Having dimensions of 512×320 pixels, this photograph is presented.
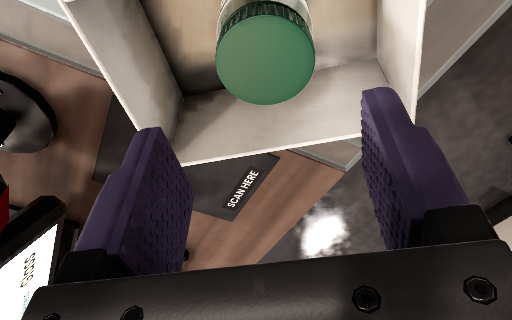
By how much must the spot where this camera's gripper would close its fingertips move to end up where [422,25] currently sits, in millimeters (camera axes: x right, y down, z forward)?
(78, -62, 39)

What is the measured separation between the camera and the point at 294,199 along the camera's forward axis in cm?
40.6

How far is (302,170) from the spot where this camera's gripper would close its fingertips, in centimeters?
24.5

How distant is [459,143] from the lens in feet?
5.465

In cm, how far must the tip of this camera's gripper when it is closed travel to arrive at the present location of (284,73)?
8.5

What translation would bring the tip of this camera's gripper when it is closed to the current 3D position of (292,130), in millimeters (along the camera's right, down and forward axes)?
(21, -16, 106)

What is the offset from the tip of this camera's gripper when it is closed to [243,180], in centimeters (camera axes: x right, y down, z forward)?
(-1.8, 2.7, 24.9)

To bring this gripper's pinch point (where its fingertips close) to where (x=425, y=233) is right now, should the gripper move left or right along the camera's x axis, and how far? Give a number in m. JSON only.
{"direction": "right", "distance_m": 0.033}

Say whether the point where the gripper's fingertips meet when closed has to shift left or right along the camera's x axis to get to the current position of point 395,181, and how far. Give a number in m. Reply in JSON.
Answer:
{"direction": "right", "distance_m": 0.030}

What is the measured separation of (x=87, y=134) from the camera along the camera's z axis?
0.340 m

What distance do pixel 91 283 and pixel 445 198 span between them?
0.079 metres

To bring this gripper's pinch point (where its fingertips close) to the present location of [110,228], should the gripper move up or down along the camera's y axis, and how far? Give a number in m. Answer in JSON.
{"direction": "down", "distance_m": 0.023}

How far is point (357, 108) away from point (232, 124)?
3.54 inches

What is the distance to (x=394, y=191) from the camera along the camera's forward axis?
87 mm

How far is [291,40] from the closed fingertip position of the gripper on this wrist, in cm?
8.4

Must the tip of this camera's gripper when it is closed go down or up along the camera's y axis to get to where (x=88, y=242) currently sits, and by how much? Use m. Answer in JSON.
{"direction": "down", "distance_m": 0.026}

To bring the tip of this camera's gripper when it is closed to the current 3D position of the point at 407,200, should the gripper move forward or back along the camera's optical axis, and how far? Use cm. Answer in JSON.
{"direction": "back", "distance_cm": 5.2}

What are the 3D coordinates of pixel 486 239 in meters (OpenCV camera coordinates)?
(0.044, 0.015, 0.067)

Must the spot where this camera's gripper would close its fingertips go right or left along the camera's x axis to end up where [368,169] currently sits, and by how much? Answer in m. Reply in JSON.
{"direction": "right", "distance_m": 0.035}

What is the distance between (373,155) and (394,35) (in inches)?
5.60
